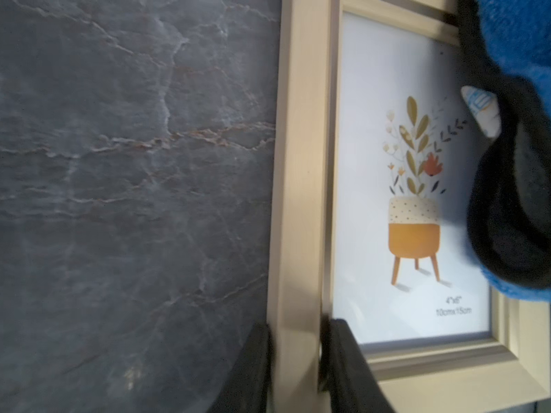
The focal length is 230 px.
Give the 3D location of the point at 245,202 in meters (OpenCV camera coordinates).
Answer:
(-0.013, -0.002, 0.103)

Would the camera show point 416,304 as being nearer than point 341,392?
No

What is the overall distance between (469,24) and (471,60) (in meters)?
0.02

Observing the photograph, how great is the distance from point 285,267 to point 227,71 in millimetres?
82

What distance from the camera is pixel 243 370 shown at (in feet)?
0.24

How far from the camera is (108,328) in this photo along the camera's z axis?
92 mm

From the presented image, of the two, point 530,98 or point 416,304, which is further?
point 416,304

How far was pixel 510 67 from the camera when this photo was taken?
0.10 meters

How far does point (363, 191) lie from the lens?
0.11 m

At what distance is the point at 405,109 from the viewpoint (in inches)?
4.56

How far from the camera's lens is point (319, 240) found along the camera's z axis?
0.292 feet

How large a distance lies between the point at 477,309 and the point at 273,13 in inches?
7.10

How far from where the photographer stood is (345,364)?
0.07 meters

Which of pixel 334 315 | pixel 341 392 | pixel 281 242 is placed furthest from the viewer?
pixel 334 315

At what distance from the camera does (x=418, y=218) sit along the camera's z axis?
117mm

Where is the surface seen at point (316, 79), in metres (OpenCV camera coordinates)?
(0.017, -0.048, 0.092)

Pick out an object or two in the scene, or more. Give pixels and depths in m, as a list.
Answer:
- cloth [550, 107]: 0.084 m
